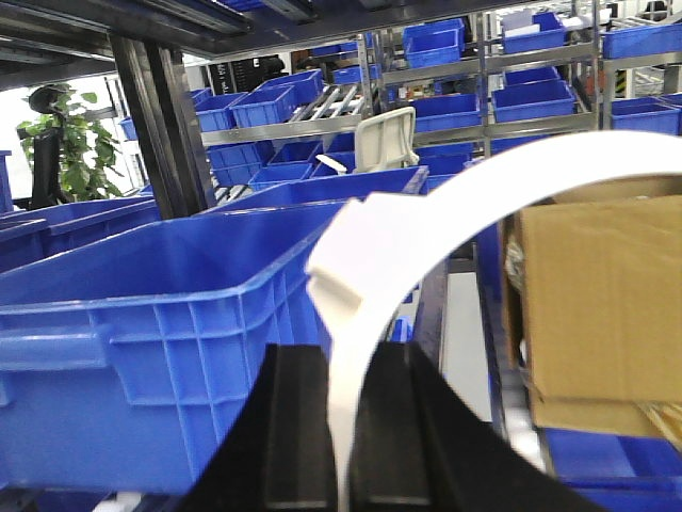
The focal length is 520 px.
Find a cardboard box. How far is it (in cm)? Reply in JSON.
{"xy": [595, 314], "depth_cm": 40.7}
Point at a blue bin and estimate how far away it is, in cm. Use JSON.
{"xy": [162, 314], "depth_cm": 37.0}
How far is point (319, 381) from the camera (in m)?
0.101
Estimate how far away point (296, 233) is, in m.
0.761
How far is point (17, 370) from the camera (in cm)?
39.3
